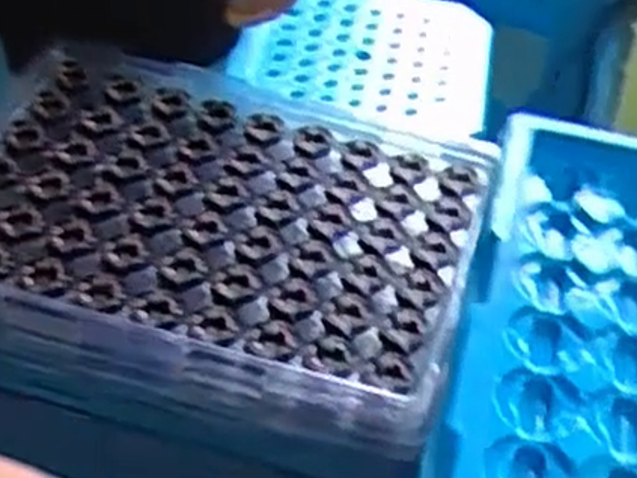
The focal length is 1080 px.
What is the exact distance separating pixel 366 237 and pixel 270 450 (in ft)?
0.537

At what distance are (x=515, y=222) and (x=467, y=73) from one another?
2.401 ft

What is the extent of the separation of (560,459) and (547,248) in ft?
0.428

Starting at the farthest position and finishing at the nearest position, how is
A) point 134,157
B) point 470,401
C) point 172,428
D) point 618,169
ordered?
point 134,157 → point 172,428 → point 618,169 → point 470,401

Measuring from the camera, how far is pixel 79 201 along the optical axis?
76.7cm

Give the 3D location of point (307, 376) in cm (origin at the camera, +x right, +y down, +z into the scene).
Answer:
(-0.6, 8.4, 66.2)

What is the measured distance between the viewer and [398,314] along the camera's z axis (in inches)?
27.82

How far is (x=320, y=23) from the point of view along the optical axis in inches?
51.01

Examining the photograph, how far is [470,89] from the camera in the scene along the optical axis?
125.8cm

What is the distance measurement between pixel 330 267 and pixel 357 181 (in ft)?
0.305

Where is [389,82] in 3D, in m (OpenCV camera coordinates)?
(0.082, -0.180, 1.253)

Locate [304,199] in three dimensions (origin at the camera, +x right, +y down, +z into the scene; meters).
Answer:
(-0.009, -0.028, 0.783)

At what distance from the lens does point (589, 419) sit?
455 mm

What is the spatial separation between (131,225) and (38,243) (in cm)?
6.2

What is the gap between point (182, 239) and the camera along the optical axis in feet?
2.453

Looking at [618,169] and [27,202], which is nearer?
[618,169]

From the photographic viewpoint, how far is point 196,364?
2.217ft

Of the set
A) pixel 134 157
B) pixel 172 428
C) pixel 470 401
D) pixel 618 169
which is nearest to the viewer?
pixel 470 401

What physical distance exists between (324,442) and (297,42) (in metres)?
0.704

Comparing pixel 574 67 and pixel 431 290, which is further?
pixel 574 67

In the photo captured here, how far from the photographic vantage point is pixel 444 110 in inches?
49.03

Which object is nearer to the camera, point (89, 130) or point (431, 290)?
point (431, 290)

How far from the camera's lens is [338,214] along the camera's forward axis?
2.539 ft
